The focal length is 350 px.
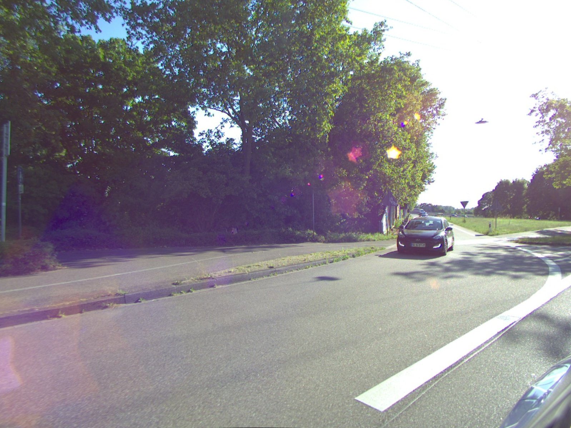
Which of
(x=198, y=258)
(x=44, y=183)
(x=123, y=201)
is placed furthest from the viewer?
(x=123, y=201)

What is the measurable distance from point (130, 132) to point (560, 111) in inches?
1060

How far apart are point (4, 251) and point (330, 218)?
58.9 feet

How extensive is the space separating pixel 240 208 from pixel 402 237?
323 inches

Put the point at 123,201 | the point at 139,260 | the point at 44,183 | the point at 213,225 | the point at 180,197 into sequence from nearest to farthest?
1. the point at 139,260
2. the point at 44,183
3. the point at 123,201
4. the point at 180,197
5. the point at 213,225

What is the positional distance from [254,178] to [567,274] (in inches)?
566

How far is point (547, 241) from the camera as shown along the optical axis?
19380mm

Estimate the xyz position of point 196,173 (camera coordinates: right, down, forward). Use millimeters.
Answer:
(-4110, -1796, 16054)

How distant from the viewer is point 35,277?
676cm

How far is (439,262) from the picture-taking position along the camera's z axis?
37.1 ft

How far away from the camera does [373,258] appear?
12.3m

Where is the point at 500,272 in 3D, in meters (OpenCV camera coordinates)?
(5.46, 1.43, 9.51)

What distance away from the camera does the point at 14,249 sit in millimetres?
7423

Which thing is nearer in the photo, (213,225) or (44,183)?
(44,183)

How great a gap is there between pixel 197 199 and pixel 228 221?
194cm

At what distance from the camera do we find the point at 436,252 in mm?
14347

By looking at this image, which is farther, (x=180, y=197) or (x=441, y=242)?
(x=180, y=197)

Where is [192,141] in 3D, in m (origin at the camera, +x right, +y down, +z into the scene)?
(-6.13, -4.59, 22.81)

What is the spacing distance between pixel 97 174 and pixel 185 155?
11387 mm

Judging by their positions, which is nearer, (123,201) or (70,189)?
(70,189)

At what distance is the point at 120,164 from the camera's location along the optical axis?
15608 mm

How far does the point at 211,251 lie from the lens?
40.9ft

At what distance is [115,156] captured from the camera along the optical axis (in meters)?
15.3
